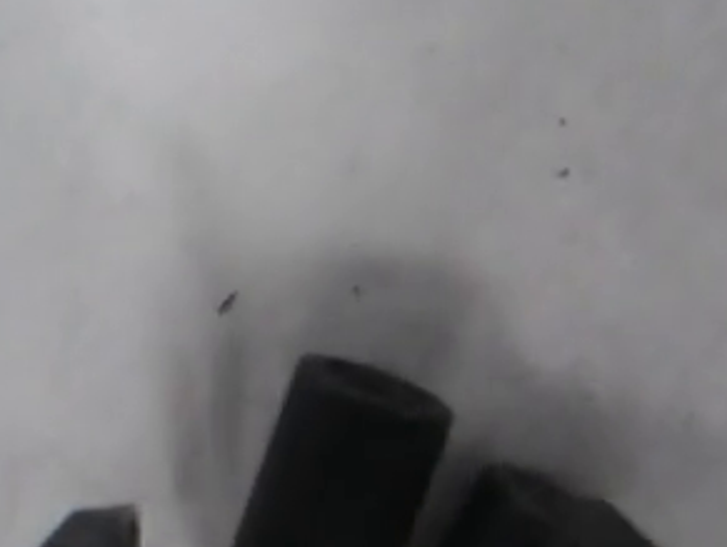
Work out how far the point at 623,523 is from the camera's viewpoint.

The depth is 4.3in.

What's the z-distance of the point at 91,201 from the camera?

That's 5.4in.

Determine whether the point at 31,236 is located at a distance greater than 8in from the camera.

No

How far off is the point at 253,91 from whoever took this picture?

It's about 5.3in away.

Tell me if the point at 683,483 is beyond 10in from the camera.

No

What depth would a depth sensor at the camera report for the point at 433,415?

I'd say 4.9in.

What's the depth of the point at 121,51 in this frame?

5.3in.

Straight-line distance, the point at 121,51 to the point at 623,523?

They're about 2.9in apart.

